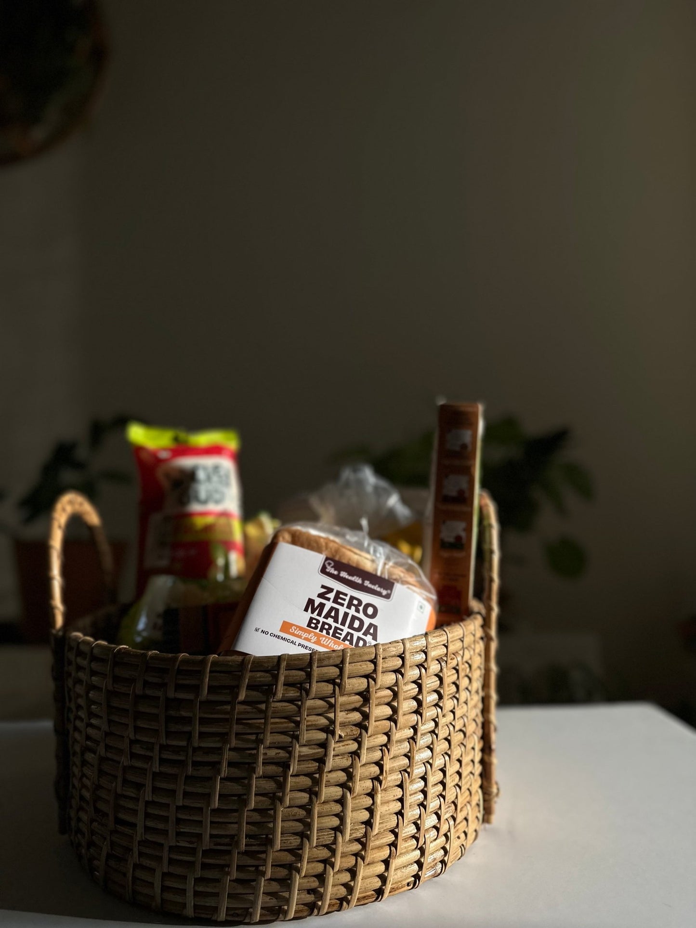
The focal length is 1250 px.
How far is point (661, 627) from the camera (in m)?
2.29
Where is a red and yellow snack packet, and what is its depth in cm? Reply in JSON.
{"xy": [188, 504], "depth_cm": 110.9}
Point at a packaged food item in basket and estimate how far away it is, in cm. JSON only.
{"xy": [453, 507], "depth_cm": 91.5}
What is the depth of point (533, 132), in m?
2.24
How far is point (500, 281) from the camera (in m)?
2.26
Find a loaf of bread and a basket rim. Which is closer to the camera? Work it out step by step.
Loaf of bread: at (341, 553), depth ≈ 89.7 cm
Basket rim: at (274, 659), depth ≈ 79.9 cm
Comparison: 79.9 < 89.7
Closer: basket rim
